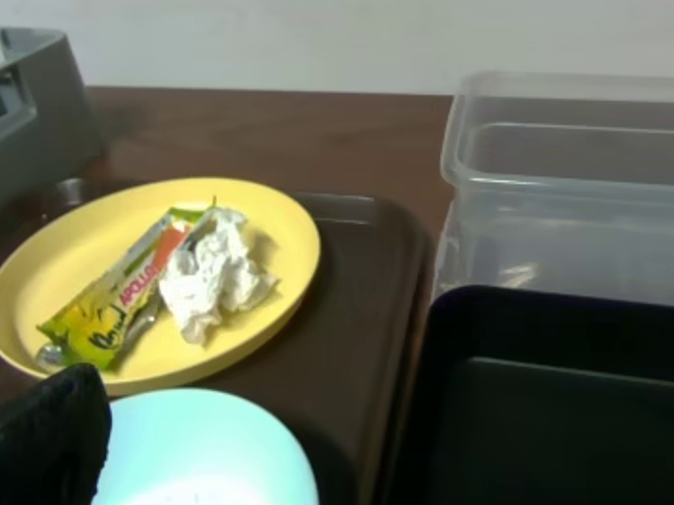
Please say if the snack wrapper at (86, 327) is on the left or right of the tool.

Left

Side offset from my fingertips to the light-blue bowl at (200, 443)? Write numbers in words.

Left eighty-one millimetres

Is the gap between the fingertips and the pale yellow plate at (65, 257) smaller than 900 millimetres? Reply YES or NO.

YES

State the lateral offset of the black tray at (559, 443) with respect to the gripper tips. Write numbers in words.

Right seventy-one millimetres

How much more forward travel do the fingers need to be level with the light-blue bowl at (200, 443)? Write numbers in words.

One hundred ten millimetres

